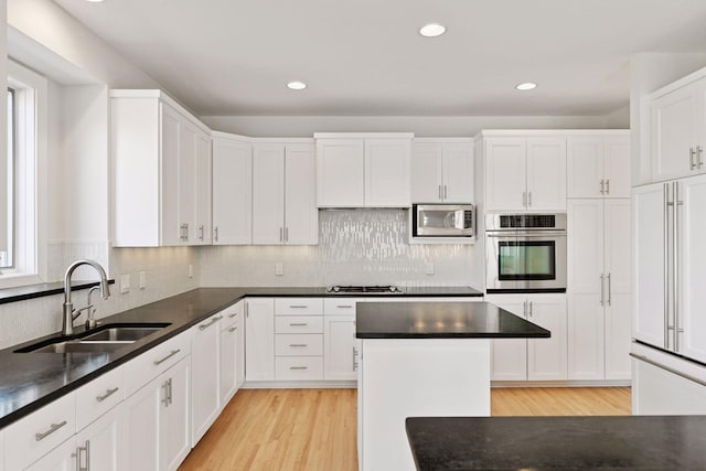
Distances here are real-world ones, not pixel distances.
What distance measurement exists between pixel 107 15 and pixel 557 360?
4.37 metres

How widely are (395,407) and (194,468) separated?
1.35m

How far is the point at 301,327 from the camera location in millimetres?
4020

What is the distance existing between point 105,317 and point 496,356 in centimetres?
322

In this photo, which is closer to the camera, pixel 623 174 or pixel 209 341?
pixel 209 341

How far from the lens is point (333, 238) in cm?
460

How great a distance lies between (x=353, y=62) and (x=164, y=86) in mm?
1697

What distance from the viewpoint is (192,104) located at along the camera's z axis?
424 centimetres

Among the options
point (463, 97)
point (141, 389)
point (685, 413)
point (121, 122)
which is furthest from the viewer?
point (463, 97)

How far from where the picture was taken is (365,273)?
461 cm

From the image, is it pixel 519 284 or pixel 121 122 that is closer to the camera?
pixel 121 122

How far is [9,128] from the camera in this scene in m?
2.45

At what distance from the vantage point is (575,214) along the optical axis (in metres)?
4.07

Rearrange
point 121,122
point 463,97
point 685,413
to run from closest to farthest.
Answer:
point 685,413 → point 121,122 → point 463,97

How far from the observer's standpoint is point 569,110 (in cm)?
445

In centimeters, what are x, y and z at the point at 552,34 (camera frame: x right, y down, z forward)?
(125, -126, 276)

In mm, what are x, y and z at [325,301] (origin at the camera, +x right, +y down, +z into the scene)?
(-249, 609, 4027)

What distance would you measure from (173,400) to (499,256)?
2960 mm

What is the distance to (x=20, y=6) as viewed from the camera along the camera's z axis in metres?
2.11

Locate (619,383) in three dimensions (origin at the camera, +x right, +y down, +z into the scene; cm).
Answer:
(250, 139, 411)

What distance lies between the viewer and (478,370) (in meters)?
2.26

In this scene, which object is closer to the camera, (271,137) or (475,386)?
(475,386)

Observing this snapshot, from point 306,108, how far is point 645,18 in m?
2.80
